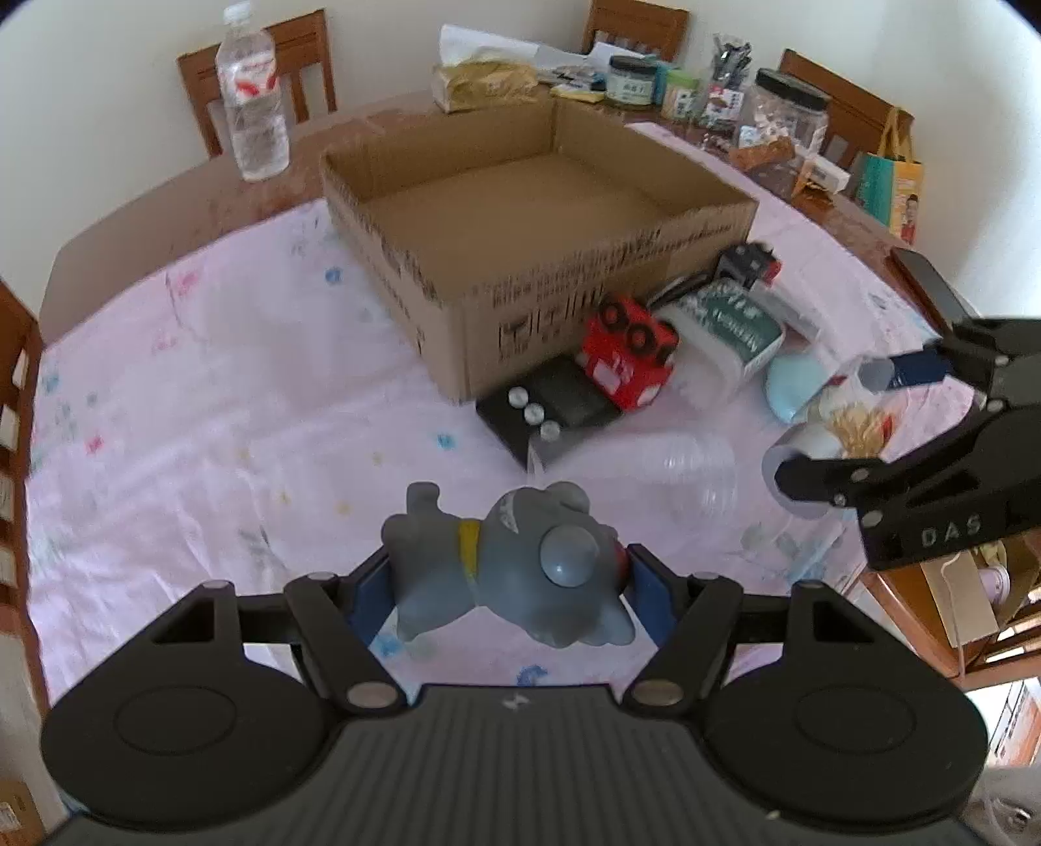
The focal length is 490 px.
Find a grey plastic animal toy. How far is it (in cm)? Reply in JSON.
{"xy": [540, 562], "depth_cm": 11.9}
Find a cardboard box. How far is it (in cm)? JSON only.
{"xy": [493, 224], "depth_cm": 35.0}
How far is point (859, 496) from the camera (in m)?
0.131
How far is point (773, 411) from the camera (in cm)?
27.4
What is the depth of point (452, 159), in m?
0.386
